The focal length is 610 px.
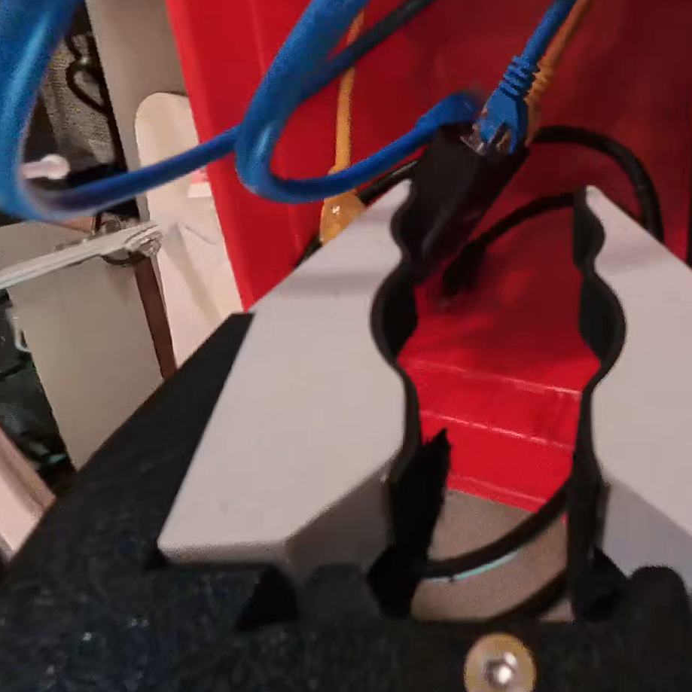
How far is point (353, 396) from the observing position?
0.271 feet

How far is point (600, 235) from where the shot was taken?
0.10 m

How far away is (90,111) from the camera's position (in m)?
0.41

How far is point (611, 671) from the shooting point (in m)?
0.05

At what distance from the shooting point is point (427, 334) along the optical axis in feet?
0.92

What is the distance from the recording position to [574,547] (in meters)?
0.17

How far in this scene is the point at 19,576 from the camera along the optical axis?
73 mm

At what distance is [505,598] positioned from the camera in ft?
1.31

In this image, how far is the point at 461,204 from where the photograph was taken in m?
0.18

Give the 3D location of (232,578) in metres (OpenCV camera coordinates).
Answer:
(-0.009, 0.022, 0.068)
